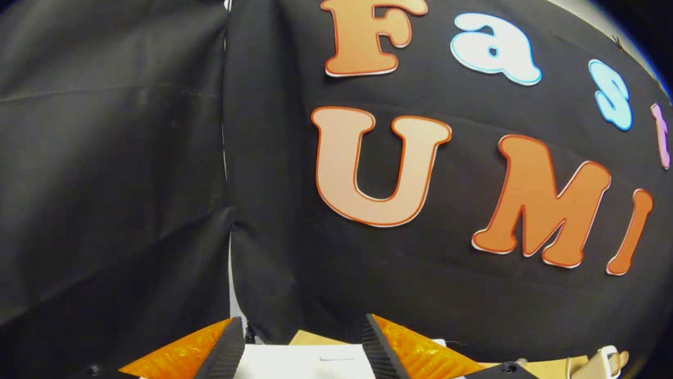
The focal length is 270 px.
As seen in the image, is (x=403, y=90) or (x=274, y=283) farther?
(x=274, y=283)

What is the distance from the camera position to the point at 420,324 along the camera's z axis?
60.6 cm

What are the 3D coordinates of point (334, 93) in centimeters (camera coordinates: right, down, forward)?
(0.2, -28.6, 65.1)

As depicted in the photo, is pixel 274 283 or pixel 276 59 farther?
pixel 274 283

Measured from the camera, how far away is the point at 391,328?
0.118 meters

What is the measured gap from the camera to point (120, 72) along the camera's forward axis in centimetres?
36.2

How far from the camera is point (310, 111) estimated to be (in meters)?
0.691

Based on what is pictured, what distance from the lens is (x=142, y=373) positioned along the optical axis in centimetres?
5.5

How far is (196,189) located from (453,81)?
74.3 cm

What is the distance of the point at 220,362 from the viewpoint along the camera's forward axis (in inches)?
3.29

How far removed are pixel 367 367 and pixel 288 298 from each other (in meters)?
0.803

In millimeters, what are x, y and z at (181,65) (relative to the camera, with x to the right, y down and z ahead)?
(-397, -397, 543)

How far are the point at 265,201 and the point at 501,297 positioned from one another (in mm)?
767

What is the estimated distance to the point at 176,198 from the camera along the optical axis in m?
0.589

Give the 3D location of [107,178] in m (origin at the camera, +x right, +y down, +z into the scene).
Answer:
(-0.447, -0.039, 0.373)

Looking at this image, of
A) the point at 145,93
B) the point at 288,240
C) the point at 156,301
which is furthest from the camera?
the point at 288,240

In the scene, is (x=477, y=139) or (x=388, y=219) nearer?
(x=477, y=139)

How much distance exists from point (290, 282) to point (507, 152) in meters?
0.817

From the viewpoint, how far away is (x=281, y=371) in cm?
15.6

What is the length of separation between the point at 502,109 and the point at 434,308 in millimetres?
571

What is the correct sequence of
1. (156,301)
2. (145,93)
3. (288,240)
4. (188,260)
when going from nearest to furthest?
(145,93) < (156,301) < (188,260) < (288,240)

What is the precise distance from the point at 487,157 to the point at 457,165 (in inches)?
2.98

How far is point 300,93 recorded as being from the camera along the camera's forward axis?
0.706 metres
